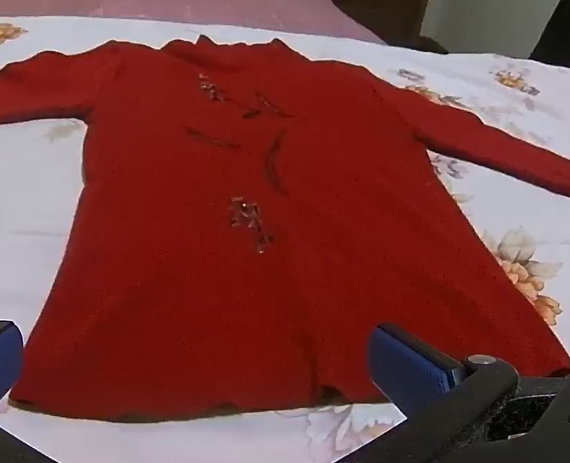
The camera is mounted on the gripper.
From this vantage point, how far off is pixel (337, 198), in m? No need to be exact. 0.45
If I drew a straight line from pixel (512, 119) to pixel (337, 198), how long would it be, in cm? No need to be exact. 42
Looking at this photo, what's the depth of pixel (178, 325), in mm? 306
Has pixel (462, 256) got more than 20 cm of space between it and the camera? yes
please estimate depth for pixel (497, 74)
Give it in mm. 863
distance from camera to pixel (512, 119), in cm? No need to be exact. 72
